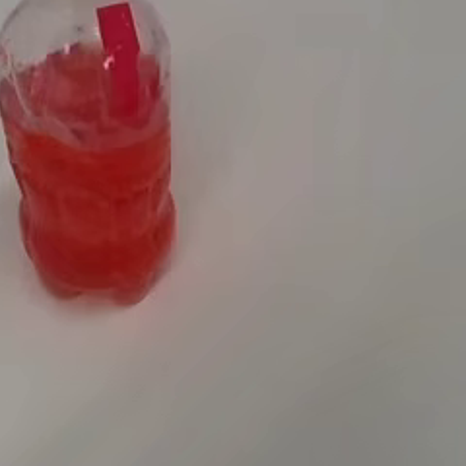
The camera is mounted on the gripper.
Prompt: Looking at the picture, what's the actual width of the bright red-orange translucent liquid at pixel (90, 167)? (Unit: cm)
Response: 5.0 centimeters

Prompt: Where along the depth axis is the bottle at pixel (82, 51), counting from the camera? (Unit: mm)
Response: 219 millimeters

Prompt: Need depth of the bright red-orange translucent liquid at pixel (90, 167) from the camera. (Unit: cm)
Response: 24.1 centimeters

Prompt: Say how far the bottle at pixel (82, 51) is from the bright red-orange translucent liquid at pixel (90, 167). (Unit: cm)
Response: 4.1 centimeters

